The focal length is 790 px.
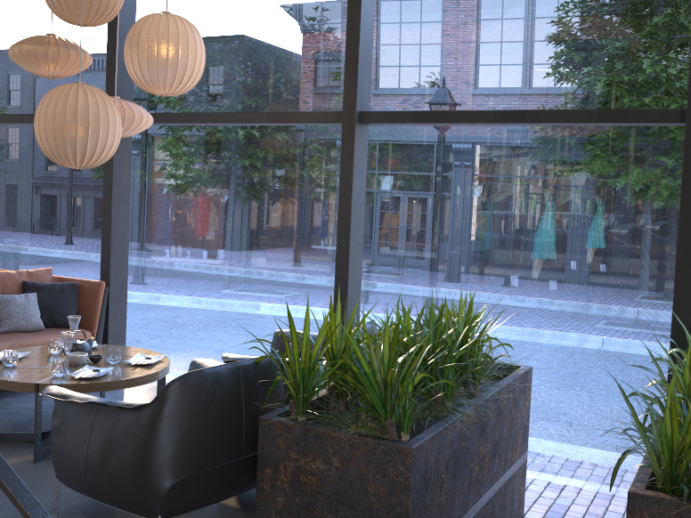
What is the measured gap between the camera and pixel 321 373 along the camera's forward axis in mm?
3199

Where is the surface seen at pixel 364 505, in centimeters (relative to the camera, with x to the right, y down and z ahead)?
(8, 97, 312)

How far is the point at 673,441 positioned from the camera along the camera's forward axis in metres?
2.64

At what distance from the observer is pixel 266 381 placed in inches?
140

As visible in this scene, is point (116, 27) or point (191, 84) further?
point (116, 27)

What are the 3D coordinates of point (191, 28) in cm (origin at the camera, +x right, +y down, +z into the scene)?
(-88, -133, 451)

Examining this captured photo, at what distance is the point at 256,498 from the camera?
11.0ft

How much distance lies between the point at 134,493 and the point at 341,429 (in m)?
0.86

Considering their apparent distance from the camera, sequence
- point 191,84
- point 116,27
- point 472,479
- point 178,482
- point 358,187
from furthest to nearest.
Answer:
point 116,27 → point 358,187 → point 191,84 → point 472,479 → point 178,482

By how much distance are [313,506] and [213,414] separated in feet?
1.83

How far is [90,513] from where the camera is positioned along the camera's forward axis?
359 cm

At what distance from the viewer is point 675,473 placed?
268 centimetres

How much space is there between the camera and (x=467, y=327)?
153 inches

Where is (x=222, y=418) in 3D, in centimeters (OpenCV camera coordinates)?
(-52, 67, 332)

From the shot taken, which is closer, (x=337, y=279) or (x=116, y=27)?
(x=337, y=279)

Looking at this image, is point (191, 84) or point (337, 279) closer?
point (191, 84)

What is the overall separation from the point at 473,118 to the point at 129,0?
9.80 feet

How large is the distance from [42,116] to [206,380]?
1916 mm

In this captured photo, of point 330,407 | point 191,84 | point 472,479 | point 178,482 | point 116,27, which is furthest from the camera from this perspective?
point 116,27

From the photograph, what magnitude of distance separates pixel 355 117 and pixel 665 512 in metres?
3.18

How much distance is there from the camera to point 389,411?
3145mm

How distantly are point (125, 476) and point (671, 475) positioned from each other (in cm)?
206

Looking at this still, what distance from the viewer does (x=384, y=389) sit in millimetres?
3179
